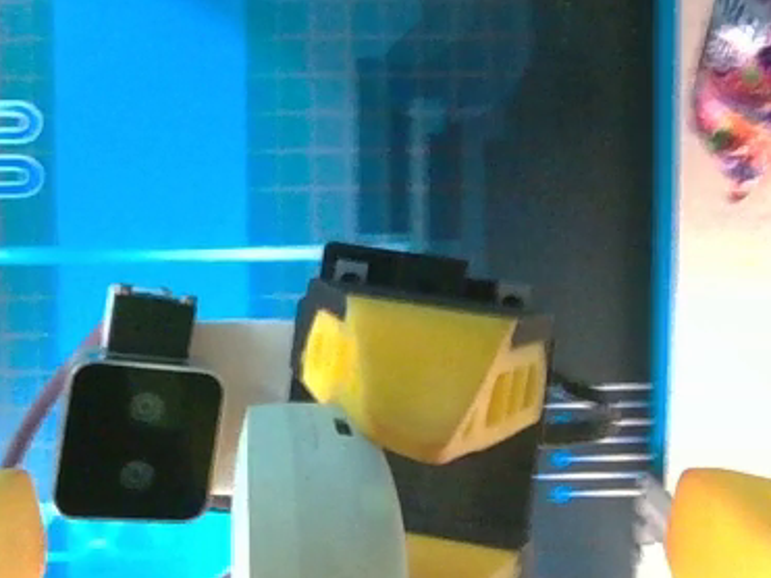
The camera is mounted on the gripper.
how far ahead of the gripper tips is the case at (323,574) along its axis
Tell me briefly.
Still 16 mm.

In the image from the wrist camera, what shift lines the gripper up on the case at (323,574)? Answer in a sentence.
That's 4 mm to the left and 30 mm down.

